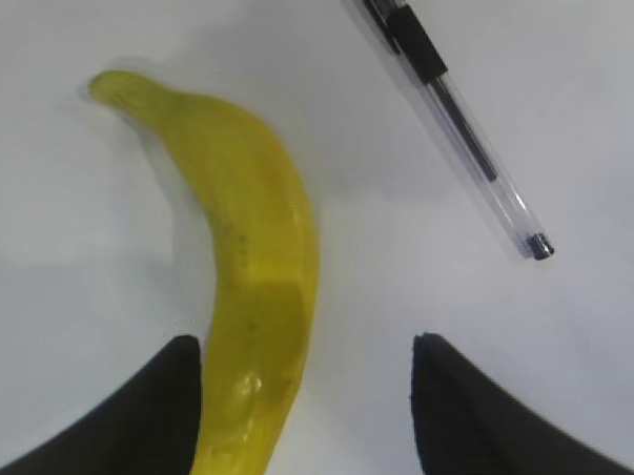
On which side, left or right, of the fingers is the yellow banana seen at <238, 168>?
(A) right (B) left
B
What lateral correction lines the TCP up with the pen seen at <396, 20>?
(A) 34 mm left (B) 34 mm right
B
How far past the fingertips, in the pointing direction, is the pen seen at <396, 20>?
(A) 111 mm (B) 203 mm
A
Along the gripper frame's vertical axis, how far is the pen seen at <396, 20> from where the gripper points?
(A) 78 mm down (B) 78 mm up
B
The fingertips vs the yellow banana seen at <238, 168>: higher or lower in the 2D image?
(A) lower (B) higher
A
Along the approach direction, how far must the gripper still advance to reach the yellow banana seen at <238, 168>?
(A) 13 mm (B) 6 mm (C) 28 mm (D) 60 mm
D
